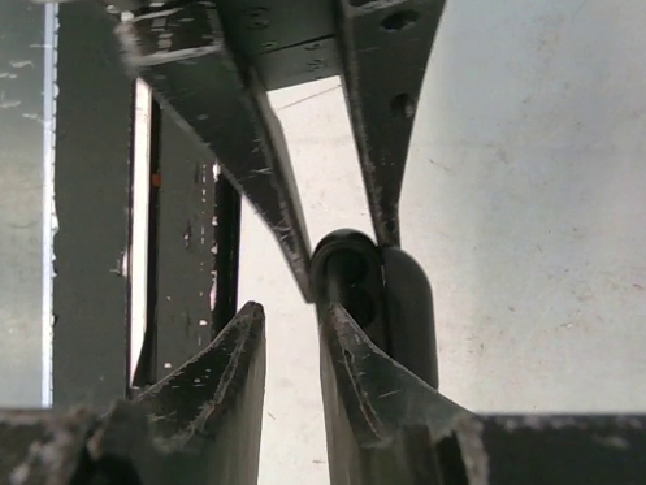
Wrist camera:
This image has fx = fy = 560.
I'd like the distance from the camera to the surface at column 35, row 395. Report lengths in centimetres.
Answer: 37.8 cm from the camera.
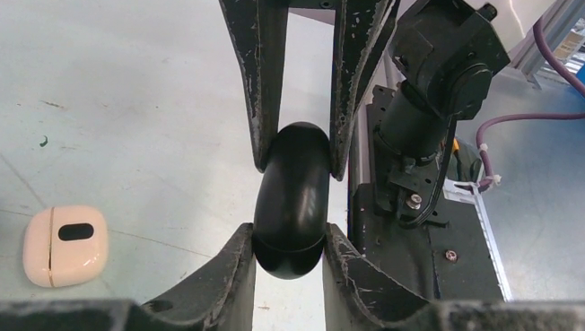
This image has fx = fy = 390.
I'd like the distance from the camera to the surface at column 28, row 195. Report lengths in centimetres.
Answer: 26.9 cm from the camera.
